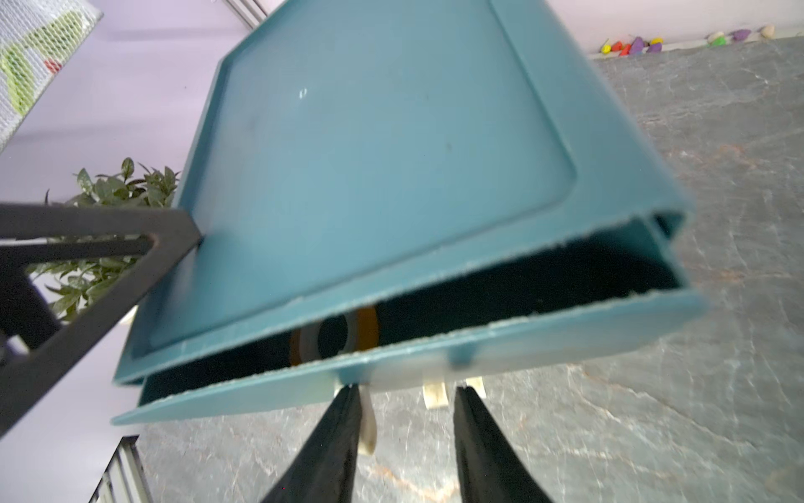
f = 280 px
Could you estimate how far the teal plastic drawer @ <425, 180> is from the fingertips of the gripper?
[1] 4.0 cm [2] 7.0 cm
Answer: 2
